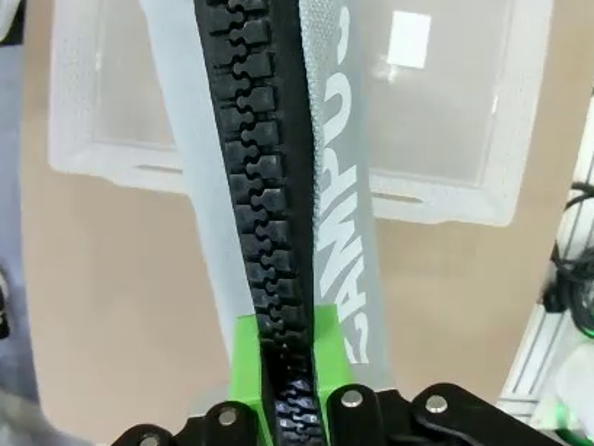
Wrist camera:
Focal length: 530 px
farther from camera (the surface at (516, 253) vs the surface at (154, 407)) - The surface at (154, 407)
depth of the surface at (167, 440) - 0.103 m
range delta the surface at (93, 375) minus the surface at (513, 106) - 0.185 m
depth to the surface at (143, 257) - 0.563 m
the surface at (372, 324) range from camera - 0.197 m
